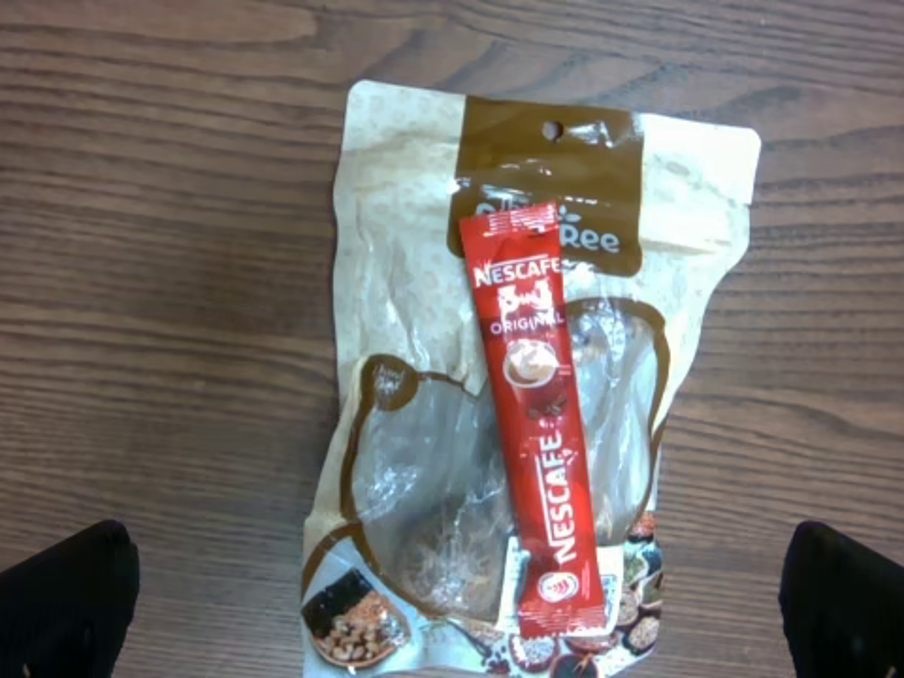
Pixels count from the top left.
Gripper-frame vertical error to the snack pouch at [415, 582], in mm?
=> down by 111
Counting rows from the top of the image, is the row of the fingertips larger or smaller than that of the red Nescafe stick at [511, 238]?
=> larger
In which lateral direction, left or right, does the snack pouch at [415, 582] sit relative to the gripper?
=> left
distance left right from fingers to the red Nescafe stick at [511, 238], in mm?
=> right by 21
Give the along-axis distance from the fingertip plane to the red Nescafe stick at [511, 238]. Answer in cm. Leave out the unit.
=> 12.9
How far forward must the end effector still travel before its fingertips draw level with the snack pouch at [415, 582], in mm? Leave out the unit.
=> 95
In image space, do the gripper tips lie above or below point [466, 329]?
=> below
